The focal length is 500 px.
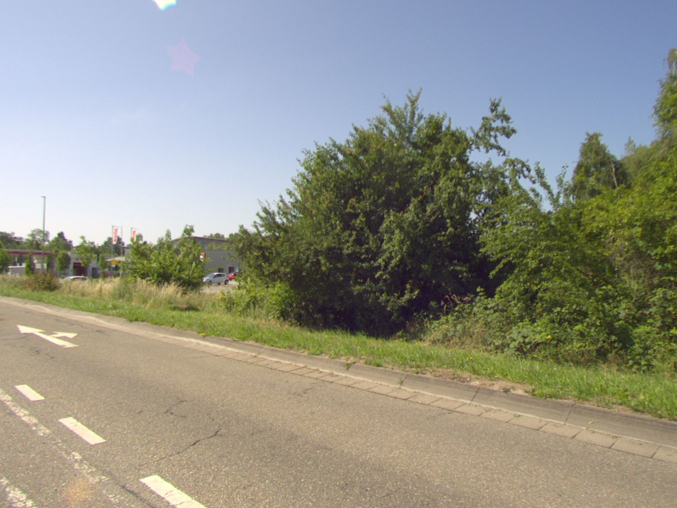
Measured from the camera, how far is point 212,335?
10.5 meters

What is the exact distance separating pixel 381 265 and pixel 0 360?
7398 mm

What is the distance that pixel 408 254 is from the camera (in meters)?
10.8

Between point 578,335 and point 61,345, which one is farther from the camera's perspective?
point 61,345

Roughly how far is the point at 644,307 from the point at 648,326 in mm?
319

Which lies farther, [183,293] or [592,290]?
[183,293]

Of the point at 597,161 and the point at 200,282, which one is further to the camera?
the point at 597,161

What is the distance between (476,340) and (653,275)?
10.9ft

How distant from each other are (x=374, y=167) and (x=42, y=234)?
61460mm

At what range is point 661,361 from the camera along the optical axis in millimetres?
6995

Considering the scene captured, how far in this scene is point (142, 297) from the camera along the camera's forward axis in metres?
21.3

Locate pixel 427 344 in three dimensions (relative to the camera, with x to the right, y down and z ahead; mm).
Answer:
(1862, 1833, 10304)

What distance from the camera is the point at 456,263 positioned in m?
11.7

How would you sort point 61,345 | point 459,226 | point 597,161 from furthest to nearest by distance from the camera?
point 597,161 > point 459,226 > point 61,345

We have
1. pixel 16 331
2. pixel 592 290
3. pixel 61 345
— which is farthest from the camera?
pixel 16 331

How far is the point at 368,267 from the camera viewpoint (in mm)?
12008

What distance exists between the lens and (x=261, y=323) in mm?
14188

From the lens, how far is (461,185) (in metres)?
11.2

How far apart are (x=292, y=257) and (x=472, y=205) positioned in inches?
164

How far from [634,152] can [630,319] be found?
58.1m

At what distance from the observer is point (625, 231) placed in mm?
9301

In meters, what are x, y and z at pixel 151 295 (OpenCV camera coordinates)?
(-8.73, 1.87, 23.49)

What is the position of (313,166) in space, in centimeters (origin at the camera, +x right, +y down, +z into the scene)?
(-66, -220, 1297)
